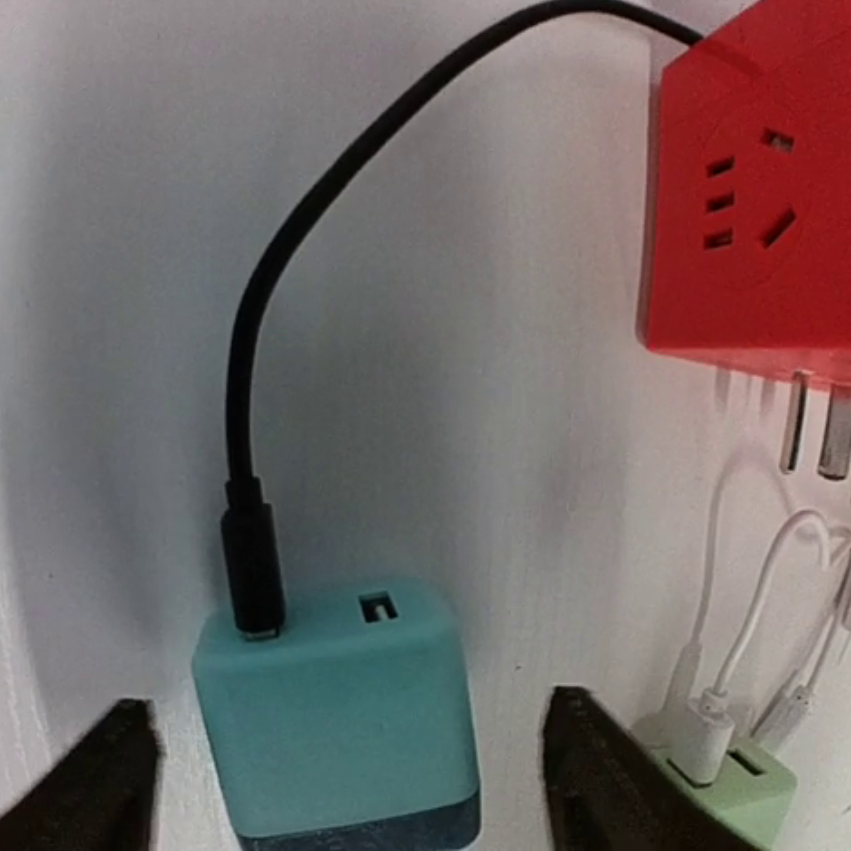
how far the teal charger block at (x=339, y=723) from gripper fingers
1.4 cm
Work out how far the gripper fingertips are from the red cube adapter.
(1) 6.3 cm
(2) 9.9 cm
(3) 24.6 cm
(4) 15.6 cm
(2) 9.9 cm
